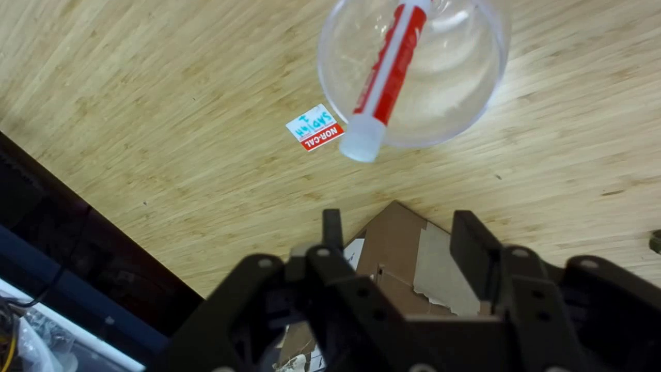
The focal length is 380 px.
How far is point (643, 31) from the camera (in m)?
0.246
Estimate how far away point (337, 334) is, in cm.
10.0
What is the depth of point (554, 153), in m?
0.324
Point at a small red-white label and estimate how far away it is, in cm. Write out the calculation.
Location: (314, 127)
Edge pixels: (305, 112), (324, 144)
Size in the image = √((324 - 305)² + (144 - 112)²) = 37 px
Actual size ≈ 3.8 cm
Distance = focal length × actual size / size in the image = 380 × 3.8 / 37 = 39.0 cm
